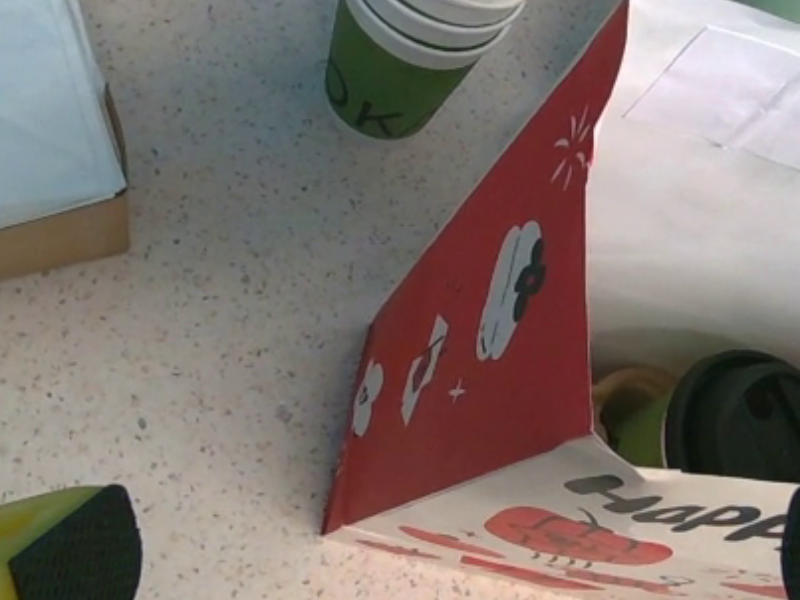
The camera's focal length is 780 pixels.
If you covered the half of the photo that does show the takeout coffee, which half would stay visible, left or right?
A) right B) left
B) left
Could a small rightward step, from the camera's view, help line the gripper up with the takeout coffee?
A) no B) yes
B) yes
